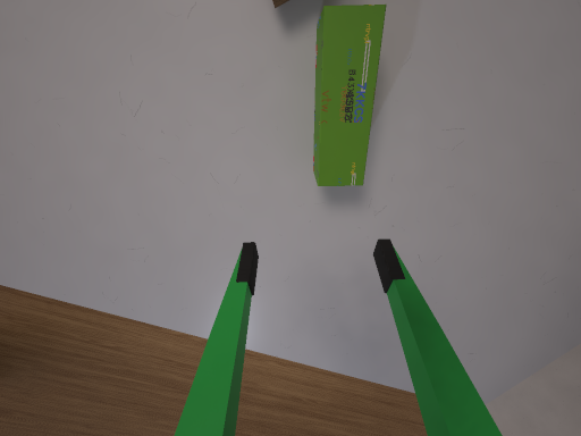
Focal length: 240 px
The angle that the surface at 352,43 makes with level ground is 0°.
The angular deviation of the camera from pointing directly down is 28°.
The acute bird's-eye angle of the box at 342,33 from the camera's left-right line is 89°.
